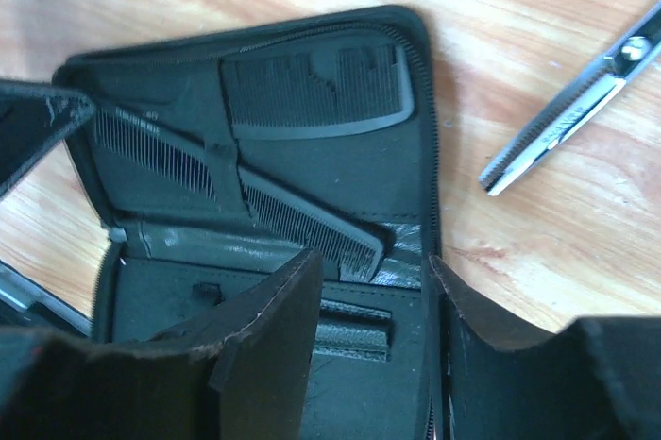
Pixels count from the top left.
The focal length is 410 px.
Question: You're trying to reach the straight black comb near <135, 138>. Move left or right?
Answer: left

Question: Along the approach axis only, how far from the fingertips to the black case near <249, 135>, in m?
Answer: 0.07 m

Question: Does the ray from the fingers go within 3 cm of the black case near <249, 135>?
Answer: no

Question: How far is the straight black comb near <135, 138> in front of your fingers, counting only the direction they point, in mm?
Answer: 90 mm

